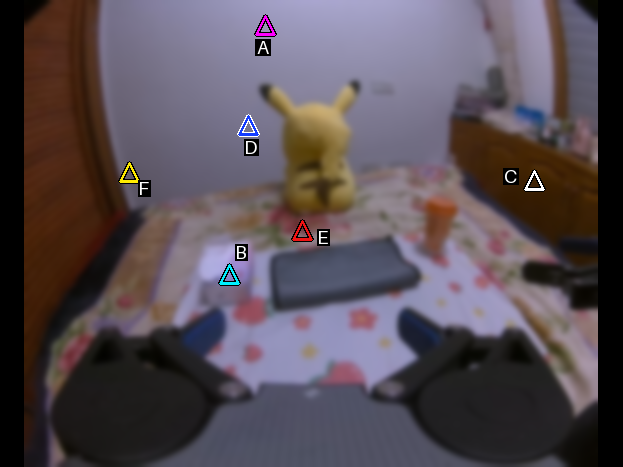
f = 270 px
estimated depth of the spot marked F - 1.582 m.
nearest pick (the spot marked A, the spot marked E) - The spot marked E.
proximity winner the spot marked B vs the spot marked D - The spot marked B.
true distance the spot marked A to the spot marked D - 0.726 m.
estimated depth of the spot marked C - 1.083 m.
